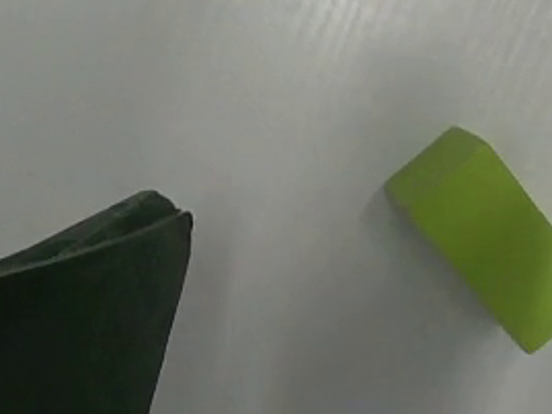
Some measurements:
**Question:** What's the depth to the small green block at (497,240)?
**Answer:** 18.8 cm

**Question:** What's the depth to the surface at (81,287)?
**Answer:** 11.4 cm

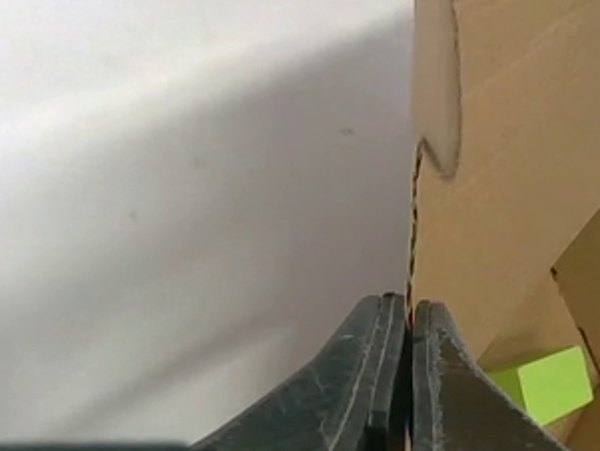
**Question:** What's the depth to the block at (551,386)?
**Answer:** 30.0 cm

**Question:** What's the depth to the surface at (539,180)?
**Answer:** 20.8 cm

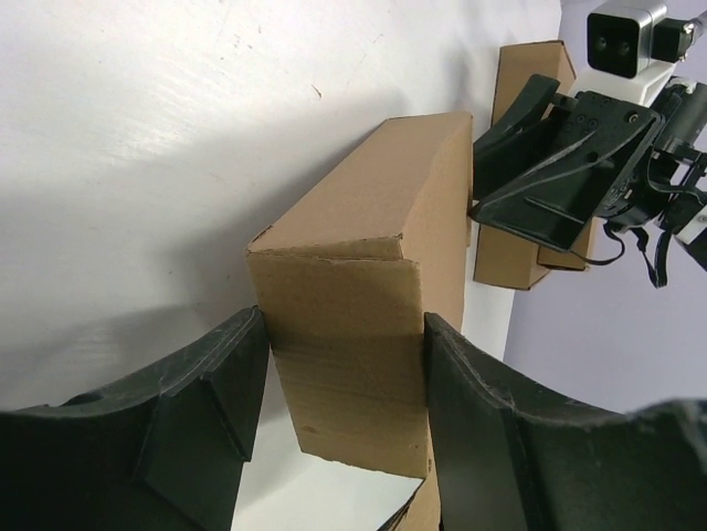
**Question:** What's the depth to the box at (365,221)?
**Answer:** 13.4 cm

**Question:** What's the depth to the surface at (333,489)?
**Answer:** 28.9 cm

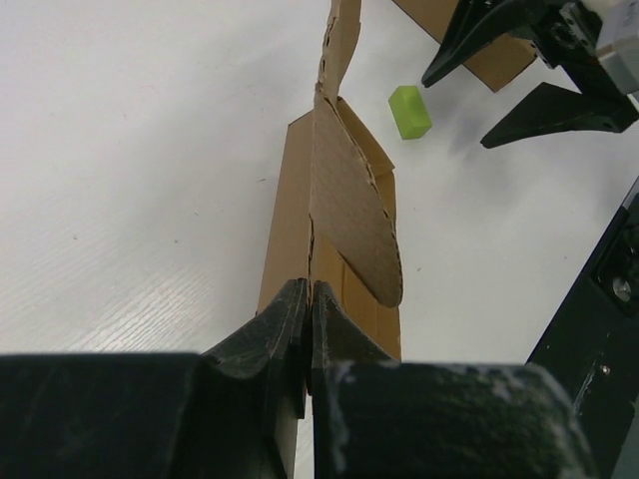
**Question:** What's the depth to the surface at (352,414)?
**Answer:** 3.1 cm

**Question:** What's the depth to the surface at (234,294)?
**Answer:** 30.9 cm

